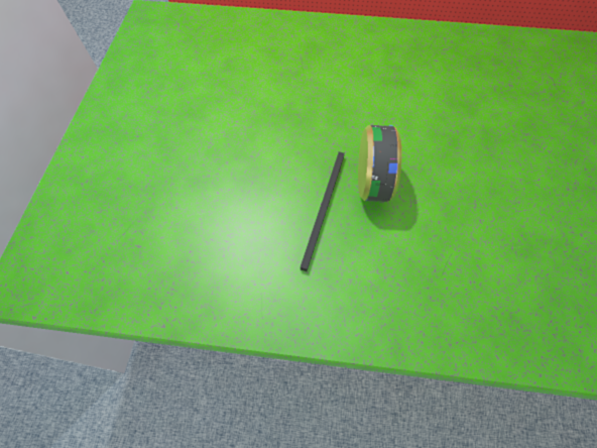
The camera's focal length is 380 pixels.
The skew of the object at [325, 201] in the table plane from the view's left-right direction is 72 degrees.
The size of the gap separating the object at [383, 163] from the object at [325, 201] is 0.02 meters.
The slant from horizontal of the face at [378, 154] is 23 degrees.
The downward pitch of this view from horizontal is 64 degrees.
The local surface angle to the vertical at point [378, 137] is 85 degrees.
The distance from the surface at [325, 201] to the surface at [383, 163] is 0.09 meters.
